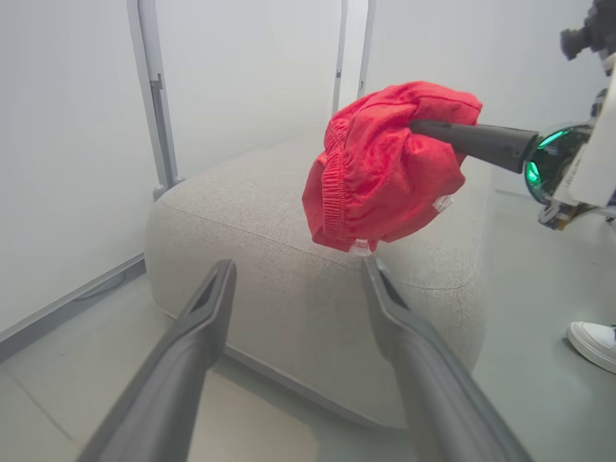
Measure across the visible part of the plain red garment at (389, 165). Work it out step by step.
Actual size ≈ 11.7 cm
Endpoints: (368, 243), (412, 82)
Apparent size = √((412 - 368)² + (243 - 82)²) = 167 px
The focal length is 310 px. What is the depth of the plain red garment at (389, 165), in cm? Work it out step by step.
Distance from the camera = focal length × actual size / apparent size = 310 × 11.7 / 167 = 21.7 cm
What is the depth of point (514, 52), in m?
1.007
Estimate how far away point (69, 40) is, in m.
0.536
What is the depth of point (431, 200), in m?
0.211
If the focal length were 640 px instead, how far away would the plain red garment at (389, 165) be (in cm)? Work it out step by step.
Distance from the camera = focal length × actual size / apparent size = 640 × 11.7 / 167 = 44.8 cm
